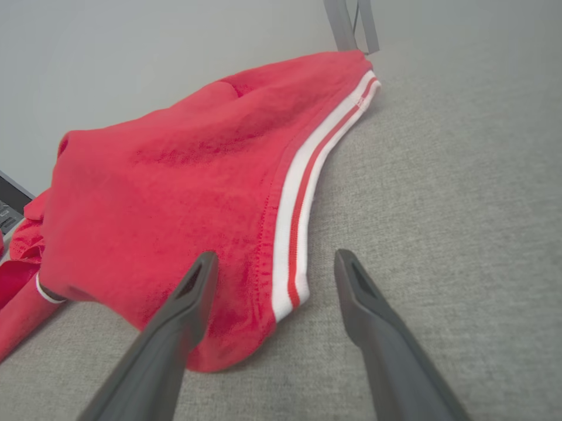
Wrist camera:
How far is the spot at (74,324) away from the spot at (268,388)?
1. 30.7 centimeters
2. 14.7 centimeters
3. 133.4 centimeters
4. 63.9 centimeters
2
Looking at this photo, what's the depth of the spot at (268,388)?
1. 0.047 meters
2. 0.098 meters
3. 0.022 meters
2
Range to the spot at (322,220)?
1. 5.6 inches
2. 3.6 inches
1
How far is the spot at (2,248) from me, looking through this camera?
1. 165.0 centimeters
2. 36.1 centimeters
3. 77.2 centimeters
2
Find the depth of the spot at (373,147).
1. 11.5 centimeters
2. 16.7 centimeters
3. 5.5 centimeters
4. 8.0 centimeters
2
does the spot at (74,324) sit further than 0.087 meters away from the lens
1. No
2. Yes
2
